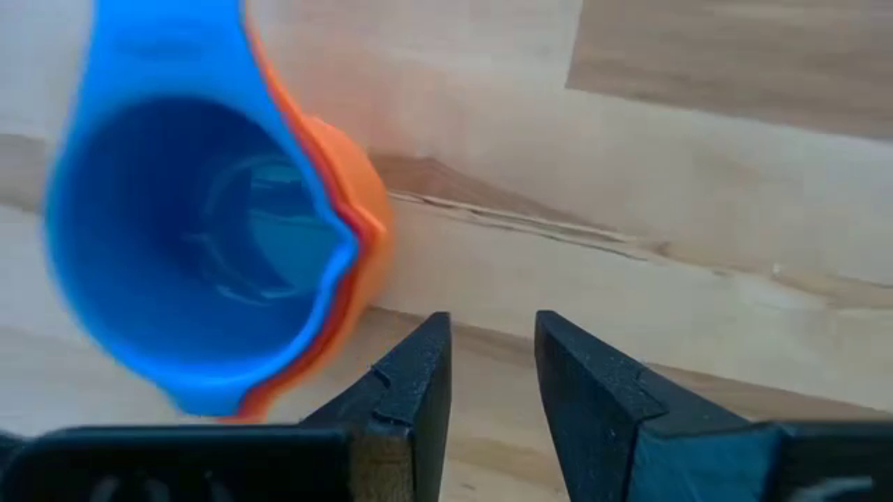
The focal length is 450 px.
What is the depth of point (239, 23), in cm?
10.5
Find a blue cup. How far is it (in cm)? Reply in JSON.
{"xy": [196, 237], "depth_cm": 15.5}
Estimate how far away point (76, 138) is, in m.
0.11
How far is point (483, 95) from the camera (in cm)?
15.3
